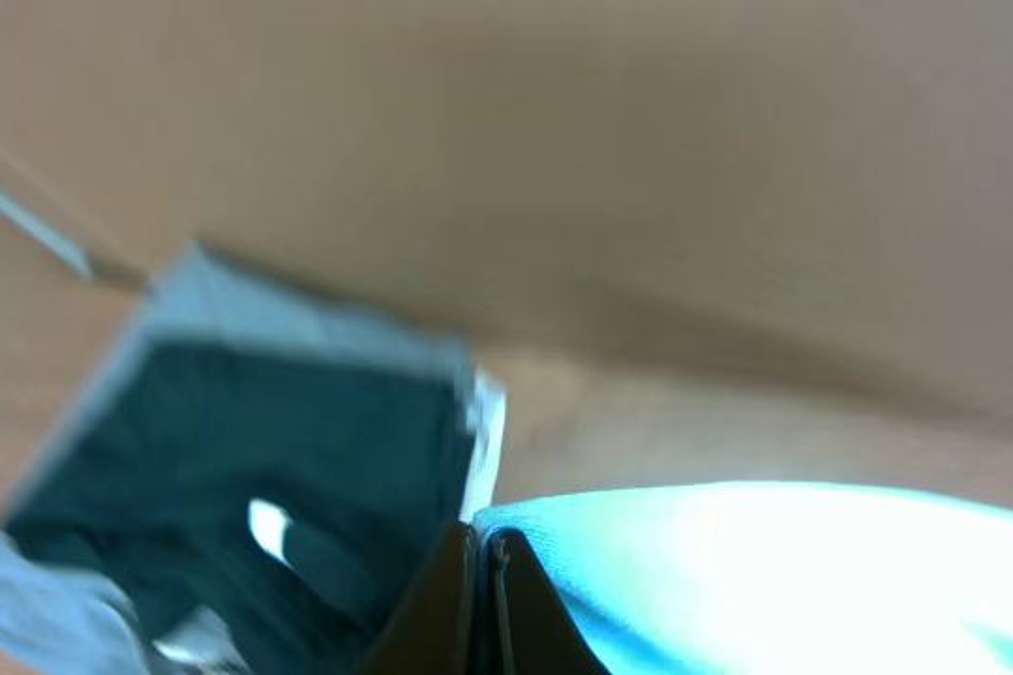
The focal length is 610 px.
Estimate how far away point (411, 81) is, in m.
0.255
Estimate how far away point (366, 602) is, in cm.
31.5
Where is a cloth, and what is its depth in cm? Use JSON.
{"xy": [211, 302], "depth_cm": 41.8}
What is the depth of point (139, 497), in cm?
34.6
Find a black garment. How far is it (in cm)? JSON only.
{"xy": [231, 428], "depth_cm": 36.6}
